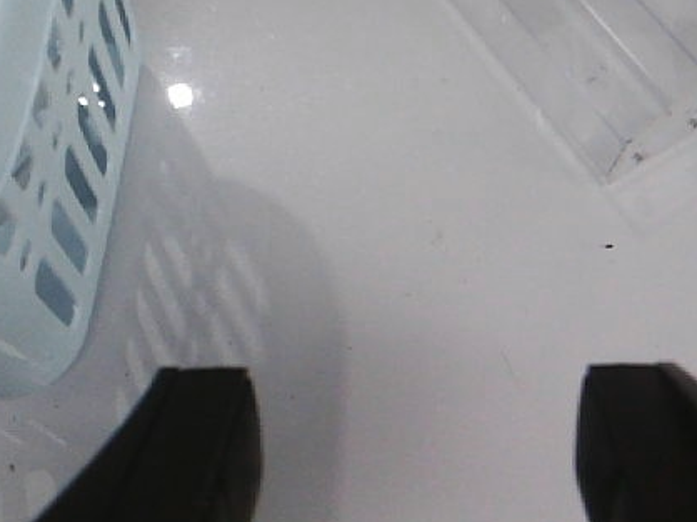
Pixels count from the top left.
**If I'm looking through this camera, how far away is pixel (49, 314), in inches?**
10.7in

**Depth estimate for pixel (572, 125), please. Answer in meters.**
0.358m

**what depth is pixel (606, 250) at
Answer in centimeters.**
33.8cm

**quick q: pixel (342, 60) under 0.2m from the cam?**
Nope

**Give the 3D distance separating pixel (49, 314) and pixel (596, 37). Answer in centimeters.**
26.5cm

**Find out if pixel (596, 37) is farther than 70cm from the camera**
Nope

